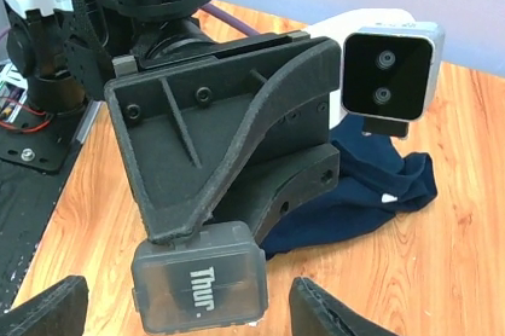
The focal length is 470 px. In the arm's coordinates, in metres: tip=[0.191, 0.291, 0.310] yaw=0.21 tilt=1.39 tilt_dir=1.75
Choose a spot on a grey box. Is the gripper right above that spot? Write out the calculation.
Grey box: at (204, 282)
Where the gripper would land: (187, 289)
Offset right in the picture ≈ 0.004 m
Offset up in the picture ≈ -0.002 m
Picture right, in the arm's axes = (cos(yaw), sin(yaw)) = (cos(0.21), sin(0.21)) = (0.978, 0.208)
Picture up, in the arm's axes = (-sin(yaw), cos(yaw)) = (-0.208, 0.978)
Move = offset right · picture right + offset up · picture up = 0.004 · (0.978, 0.208) + (-0.002) · (-0.208, 0.978) = (0.004, -0.001) m
Goal = tip + move = (0.191, 0.291) + (0.004, -0.001) = (0.195, 0.290) m
Length of the move = √(0.004² + (-0.001)²) = 0.004 m
Lined up (within 0.02 m)? 0.004 < 0.02, so yes
